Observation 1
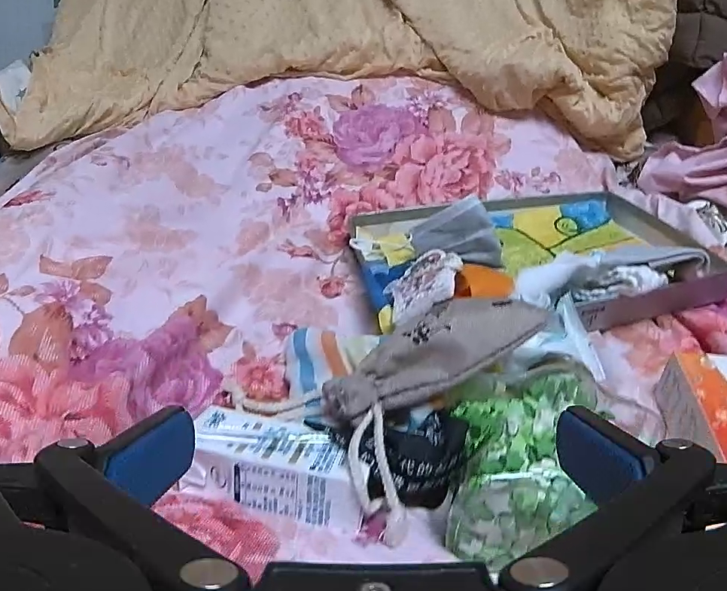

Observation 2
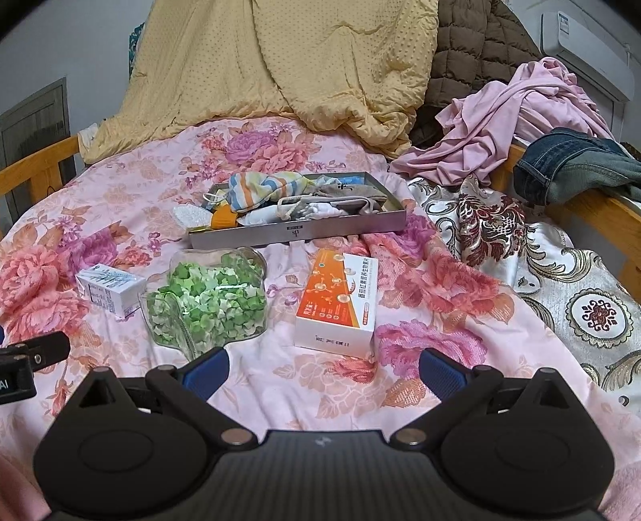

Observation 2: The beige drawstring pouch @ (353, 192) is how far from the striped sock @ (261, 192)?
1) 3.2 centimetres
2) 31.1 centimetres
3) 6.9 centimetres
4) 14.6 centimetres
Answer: 4
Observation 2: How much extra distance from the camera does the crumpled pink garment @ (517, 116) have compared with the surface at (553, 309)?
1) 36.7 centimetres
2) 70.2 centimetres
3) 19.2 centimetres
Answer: 3
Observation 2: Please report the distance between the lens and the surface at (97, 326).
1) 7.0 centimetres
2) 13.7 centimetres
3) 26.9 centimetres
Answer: 3
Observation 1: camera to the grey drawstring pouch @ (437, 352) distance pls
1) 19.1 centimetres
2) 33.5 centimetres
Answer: 2
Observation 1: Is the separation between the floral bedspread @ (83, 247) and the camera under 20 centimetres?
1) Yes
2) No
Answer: 2
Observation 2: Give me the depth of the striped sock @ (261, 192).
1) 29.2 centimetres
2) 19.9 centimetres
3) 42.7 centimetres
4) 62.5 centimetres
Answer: 3
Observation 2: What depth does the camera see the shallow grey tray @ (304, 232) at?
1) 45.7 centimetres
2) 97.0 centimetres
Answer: 1
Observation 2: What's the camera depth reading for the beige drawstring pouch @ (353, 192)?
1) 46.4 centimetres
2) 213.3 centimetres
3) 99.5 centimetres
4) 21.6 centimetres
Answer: 1
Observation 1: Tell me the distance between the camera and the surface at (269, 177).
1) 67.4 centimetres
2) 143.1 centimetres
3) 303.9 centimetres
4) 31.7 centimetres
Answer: 1
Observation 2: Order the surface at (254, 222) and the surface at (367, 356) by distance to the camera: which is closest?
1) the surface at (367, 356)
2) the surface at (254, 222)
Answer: 1
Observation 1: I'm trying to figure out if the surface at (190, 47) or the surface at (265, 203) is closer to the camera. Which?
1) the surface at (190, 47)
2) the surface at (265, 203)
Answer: 2
